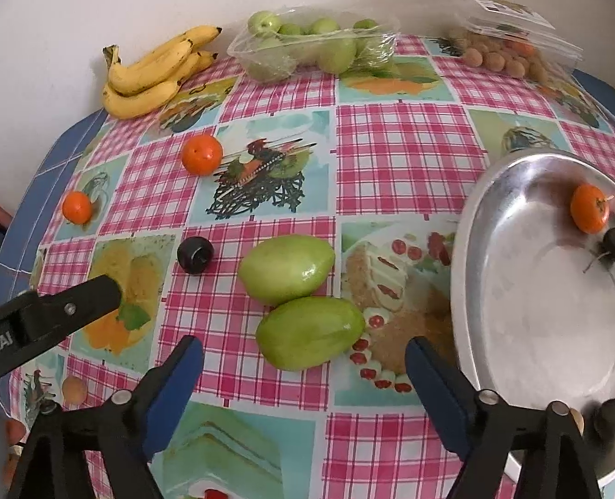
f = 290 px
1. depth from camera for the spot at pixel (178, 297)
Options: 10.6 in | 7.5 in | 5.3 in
7.5 in
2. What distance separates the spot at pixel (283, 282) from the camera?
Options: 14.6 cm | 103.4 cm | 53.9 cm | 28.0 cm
14.6 cm
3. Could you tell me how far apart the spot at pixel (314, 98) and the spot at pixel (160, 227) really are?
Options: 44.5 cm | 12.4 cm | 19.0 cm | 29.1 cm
19.0 cm
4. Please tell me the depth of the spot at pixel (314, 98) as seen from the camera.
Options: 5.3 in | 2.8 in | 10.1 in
10.1 in
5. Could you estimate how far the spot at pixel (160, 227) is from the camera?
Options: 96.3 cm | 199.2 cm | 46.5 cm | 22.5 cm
22.5 cm
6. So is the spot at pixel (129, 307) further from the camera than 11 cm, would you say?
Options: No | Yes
Yes
